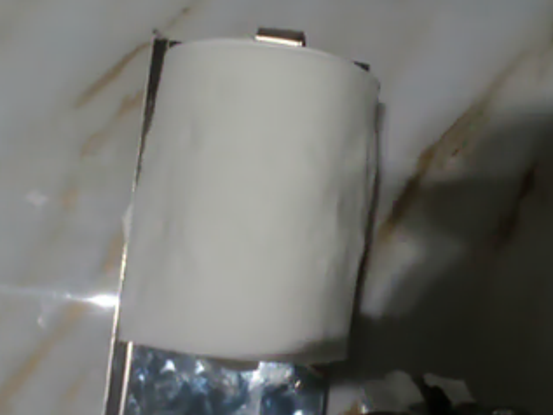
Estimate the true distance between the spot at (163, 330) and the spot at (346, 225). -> ~0.073 m.
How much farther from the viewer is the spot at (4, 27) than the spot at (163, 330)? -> ~0.113 m.
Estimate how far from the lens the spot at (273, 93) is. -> ~0.267 m.
